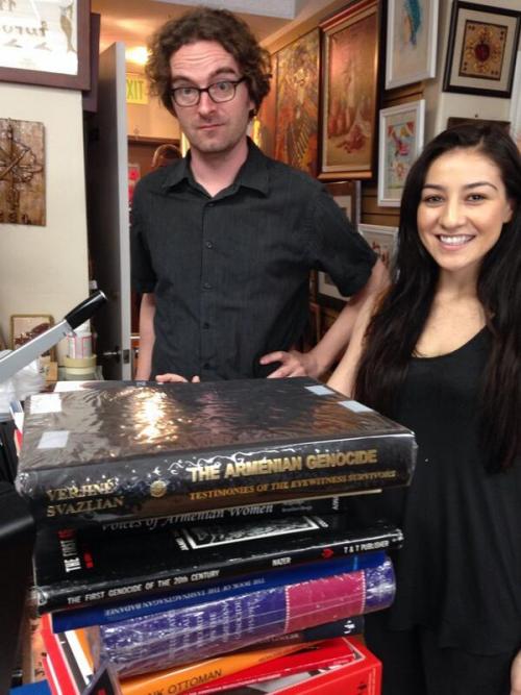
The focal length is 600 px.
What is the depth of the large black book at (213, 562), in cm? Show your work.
Edges: (34, 562), (396, 546)
Actual size ≈ 30.1 cm
Size in pixels = √((396 − 34)² + (562 − 546)²) = 362 px
Distance = focal length × actual size ÷ size in pixels = 600 × 30.1 ÷ 362 = 49.9 cm
